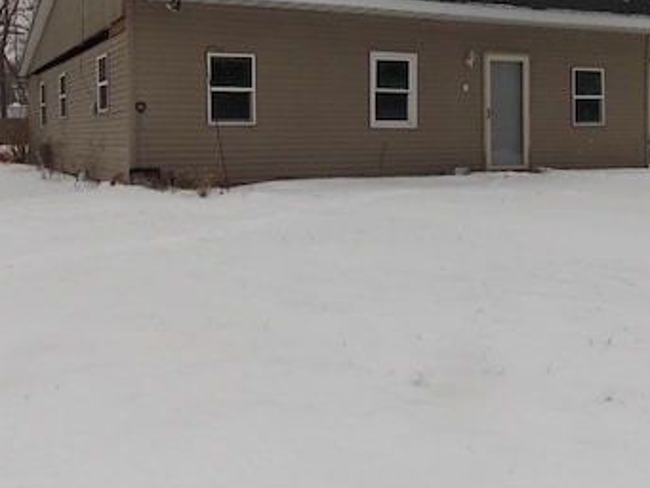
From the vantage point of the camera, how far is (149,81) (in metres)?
9.79

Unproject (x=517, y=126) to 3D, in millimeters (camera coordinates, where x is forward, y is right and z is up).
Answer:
(12582, 3287, 2027)

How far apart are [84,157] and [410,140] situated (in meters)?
5.74

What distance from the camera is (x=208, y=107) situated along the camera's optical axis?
10.3m

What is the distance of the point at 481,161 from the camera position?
12.2 meters

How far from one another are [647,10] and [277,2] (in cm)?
709

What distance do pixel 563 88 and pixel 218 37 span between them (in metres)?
6.26

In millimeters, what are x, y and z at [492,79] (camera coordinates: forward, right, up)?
(12223, 2810, 2779)

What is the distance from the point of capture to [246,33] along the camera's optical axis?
10.3 m

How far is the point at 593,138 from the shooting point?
1326 centimetres

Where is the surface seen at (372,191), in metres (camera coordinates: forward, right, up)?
(9.43, 0.61, 0.69)

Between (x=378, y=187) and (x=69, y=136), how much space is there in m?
7.31

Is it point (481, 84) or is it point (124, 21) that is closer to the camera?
point (124, 21)

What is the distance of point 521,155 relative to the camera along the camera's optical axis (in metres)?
12.6

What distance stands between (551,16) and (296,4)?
452cm

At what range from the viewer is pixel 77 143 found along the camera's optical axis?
13446 millimetres

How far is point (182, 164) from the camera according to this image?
33.5ft

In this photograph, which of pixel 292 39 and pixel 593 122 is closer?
pixel 292 39

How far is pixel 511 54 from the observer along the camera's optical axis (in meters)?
12.3

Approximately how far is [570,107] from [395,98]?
137 inches
